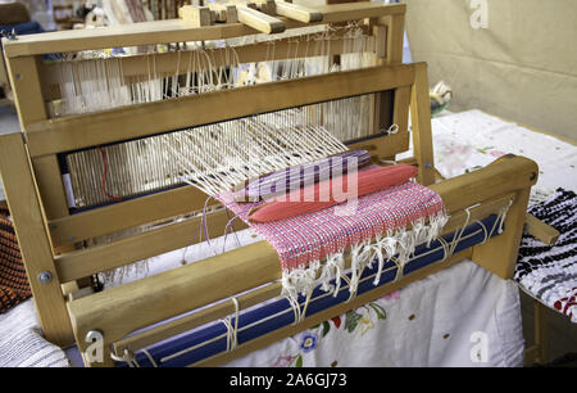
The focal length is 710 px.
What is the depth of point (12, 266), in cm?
120.8
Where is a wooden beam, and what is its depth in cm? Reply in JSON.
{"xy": [209, 107], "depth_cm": 115.0}
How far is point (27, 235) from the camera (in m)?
1.027
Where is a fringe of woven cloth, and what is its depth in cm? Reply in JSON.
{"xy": [363, 258], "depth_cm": 107.0}
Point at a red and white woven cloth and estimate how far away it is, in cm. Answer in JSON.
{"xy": [348, 230], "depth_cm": 104.5}
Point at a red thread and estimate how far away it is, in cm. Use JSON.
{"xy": [327, 189], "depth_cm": 111.3}
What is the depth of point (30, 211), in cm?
102.3
